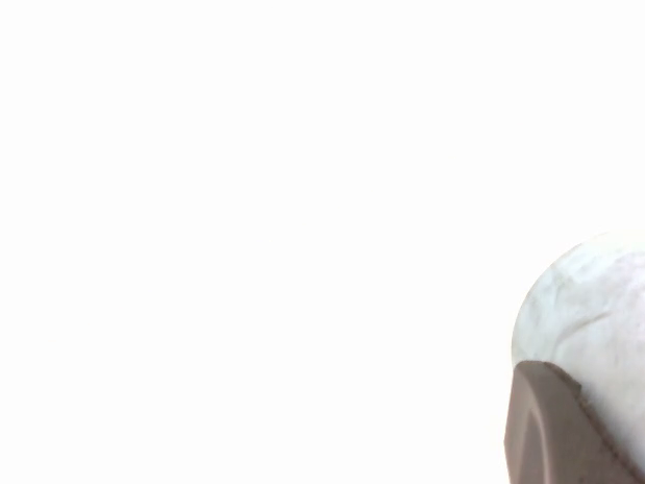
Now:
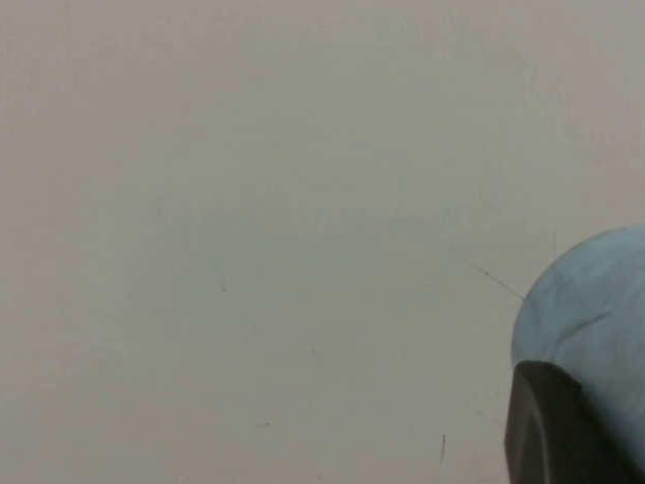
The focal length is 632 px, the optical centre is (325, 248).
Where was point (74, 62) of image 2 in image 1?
out of view
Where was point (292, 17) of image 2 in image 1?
out of view
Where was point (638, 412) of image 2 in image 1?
on the gripper
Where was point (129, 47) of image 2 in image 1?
out of view
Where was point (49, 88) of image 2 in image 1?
out of view
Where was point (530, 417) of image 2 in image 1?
on the gripper
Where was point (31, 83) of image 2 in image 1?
out of view
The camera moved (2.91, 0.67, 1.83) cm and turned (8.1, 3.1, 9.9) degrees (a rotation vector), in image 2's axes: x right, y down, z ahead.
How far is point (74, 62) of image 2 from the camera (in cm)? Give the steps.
Same point in image 1: out of view, so can't triangulate
Depth: about 38.6 cm
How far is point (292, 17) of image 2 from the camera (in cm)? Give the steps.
Same point in image 1: out of view, so can't triangulate
Depth: about 38.9 cm
